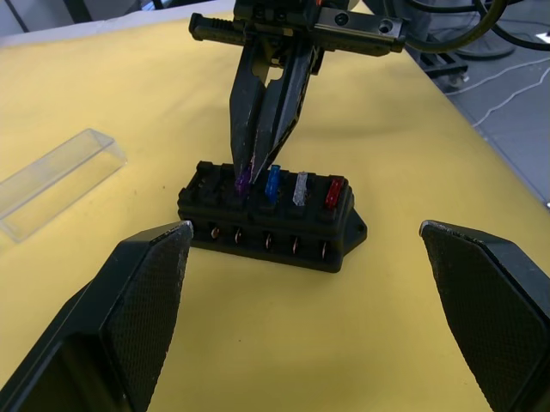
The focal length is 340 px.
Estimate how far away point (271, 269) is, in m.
0.18
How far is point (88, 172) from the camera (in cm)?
26.4
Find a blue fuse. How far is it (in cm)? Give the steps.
Location: (273, 179)
Edges: (270, 202), (274, 165)
Size in the image = √((274 − 270)² + (202 − 165)²) = 37 px
Real size ≈ 1.9 cm
Distance from the camera = focal length × real size ÷ size in the image = 340 × 1.9 ÷ 37 = 17.5 cm
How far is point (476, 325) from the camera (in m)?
0.08
